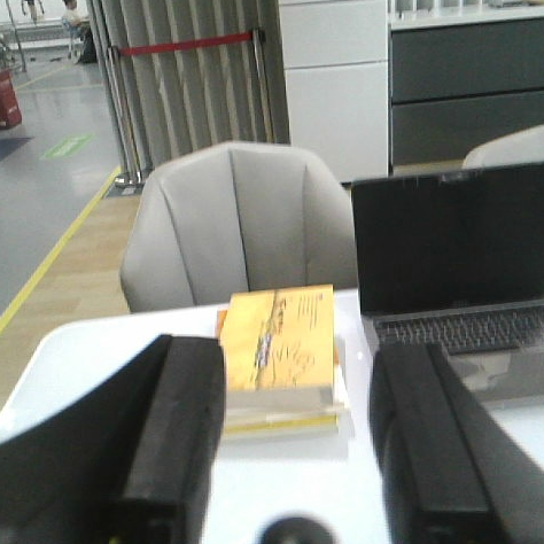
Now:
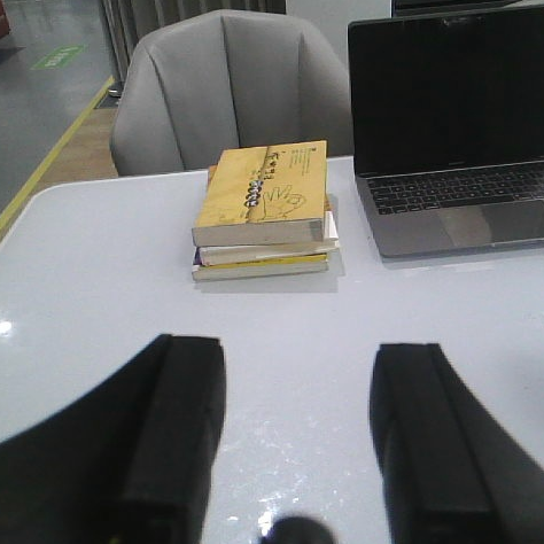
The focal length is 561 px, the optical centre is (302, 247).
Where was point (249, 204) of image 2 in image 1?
[259, 365]
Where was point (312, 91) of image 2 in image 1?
[316, 217]
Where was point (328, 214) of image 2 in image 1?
[337, 370]
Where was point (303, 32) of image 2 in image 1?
[307, 164]
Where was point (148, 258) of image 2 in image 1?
hidden
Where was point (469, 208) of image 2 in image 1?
[476, 358]
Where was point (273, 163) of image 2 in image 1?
[281, 313]
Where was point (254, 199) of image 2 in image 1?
[263, 358]
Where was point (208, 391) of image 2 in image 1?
on the gripper
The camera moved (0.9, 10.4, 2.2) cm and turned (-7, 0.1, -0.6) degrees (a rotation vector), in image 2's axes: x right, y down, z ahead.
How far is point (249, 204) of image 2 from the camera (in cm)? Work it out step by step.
Match in image 1: (259, 365)
Lens distortion: small
Corrected for the turn = (259, 365) rotated by (7, -0.1, 0.6) degrees = (258, 294)
Shift in y = 294 - 204 = 90 px
Pixels from centre = 294 - 247 = 47 px
Depth = (focal length * move down - pixels from centre * move ahead) / shift = (561 * 10.4 - 47 * 2.2) / 90 = (5834.4 - 103.4) / 90 = 5731 / 90 = 63.7 cm
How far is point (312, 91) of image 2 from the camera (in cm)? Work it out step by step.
Match in image 1: (316, 217)
Lens distortion: small
Corrected for the turn = (316, 217) rotated by (7, -0.1, 0.6) degrees = (316, 148)
Shift in y = 148 - 91 = 57 px
Pixels from centre = 148 - 247 = -99 px
Depth = (focal length * move down - pixels from centre * move ahead) / shift = (561 * 10.4 - (-99) * 2.2) / 57 = (5834.4 - (-217.8)) / 57 = 6052.2 / 57 = 106.2 cm
